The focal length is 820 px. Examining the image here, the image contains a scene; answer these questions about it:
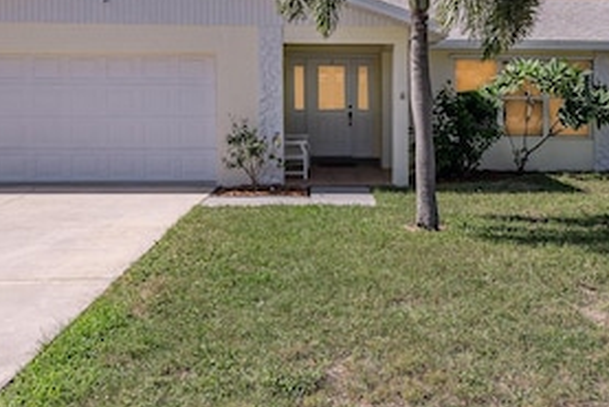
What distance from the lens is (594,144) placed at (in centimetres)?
1572

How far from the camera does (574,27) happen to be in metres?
16.1

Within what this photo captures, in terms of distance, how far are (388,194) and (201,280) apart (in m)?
5.83

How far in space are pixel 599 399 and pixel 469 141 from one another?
33.6ft

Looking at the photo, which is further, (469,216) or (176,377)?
(469,216)

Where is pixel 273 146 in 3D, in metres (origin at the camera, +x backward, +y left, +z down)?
(-13.44, 0.49, -0.95)

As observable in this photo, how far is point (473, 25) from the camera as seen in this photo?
8.87 m

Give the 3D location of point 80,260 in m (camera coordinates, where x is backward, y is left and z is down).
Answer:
(-8.28, 2.18, 0.53)

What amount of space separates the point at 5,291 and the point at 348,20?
7.61 meters

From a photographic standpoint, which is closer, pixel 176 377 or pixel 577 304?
pixel 176 377

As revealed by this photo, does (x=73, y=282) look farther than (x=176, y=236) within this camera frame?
No

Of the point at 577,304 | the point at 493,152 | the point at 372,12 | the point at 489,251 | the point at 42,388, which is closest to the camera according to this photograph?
the point at 42,388

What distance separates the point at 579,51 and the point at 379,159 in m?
4.78

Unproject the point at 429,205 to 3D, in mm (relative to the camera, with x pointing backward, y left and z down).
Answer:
(-9475, -1458, 14)

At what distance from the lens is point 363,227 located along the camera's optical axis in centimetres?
963

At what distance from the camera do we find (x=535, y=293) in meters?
6.67

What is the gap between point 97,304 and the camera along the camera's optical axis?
258 inches

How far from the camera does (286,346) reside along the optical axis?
17.8 feet

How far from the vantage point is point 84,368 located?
5106 mm

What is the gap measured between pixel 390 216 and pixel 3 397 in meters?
6.39

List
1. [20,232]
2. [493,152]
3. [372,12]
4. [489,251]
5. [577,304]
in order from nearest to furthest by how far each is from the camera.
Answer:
[577,304]
[489,251]
[20,232]
[372,12]
[493,152]

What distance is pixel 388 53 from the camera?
1592cm

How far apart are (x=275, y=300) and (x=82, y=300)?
1.57 m
